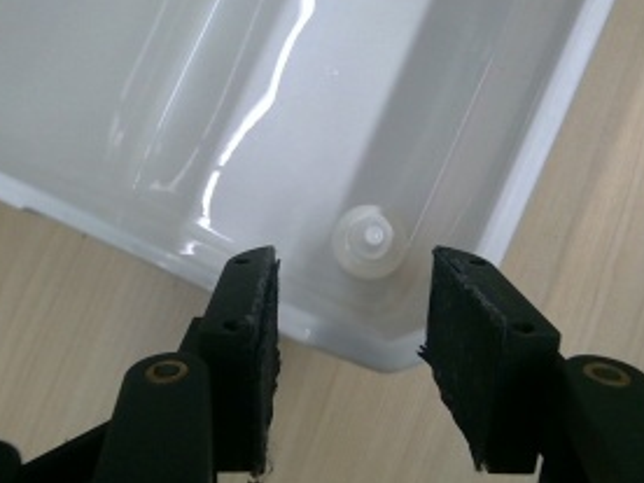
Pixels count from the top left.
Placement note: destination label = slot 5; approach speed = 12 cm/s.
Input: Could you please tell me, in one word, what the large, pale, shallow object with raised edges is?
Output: Tray
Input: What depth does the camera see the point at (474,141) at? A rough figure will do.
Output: 10in
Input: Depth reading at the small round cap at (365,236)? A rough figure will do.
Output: 10in
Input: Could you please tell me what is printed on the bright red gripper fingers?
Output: The gripper fingers are black, not red, and no printing is visible on them.
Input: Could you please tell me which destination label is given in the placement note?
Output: Slot 5
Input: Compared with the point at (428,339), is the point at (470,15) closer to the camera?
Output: no
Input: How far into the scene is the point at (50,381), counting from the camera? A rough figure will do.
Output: 11in
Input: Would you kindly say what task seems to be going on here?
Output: Picking up a small round object
